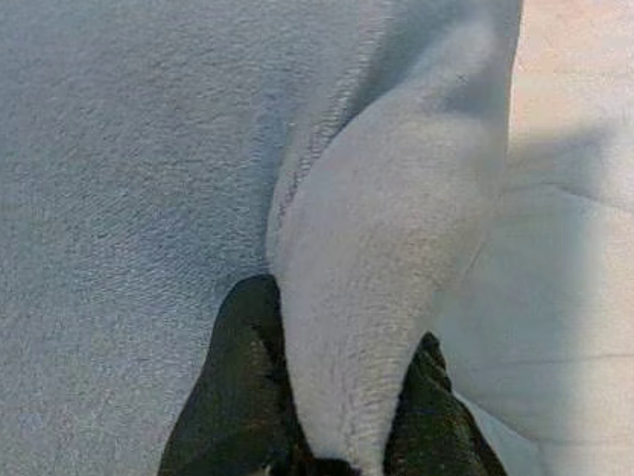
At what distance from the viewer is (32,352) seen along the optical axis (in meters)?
0.09

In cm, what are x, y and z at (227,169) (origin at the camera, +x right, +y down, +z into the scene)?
(-1.5, -1.1, 10.0)

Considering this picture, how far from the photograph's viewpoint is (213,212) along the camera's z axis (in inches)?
3.94

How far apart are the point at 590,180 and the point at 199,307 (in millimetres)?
240

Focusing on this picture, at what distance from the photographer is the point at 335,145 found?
96mm

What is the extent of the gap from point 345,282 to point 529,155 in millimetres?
270

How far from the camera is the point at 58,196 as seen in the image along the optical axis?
3.93 inches

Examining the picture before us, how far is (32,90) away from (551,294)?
212mm

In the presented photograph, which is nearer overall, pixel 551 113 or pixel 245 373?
pixel 245 373

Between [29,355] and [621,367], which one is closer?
[29,355]

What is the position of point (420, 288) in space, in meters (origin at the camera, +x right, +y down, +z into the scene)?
(0.011, 0.006, 0.069)

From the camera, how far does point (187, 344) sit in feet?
0.31

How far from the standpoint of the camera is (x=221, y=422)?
6.2 cm

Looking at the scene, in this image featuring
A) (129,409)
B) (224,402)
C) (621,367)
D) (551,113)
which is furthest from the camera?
(551,113)

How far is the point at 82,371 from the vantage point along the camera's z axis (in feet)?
0.31

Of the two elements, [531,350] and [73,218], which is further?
[531,350]

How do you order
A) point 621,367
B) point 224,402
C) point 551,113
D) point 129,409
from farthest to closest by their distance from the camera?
point 551,113 → point 621,367 → point 129,409 → point 224,402

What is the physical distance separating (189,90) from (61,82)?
0.02 meters

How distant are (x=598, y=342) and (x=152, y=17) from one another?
0.648 feet

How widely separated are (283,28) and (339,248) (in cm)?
4.7

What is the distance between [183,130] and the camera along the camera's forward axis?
0.10 metres

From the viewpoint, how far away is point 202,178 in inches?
3.95

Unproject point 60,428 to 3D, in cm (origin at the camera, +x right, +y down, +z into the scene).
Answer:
(-3.9, 2.9, 8.9)
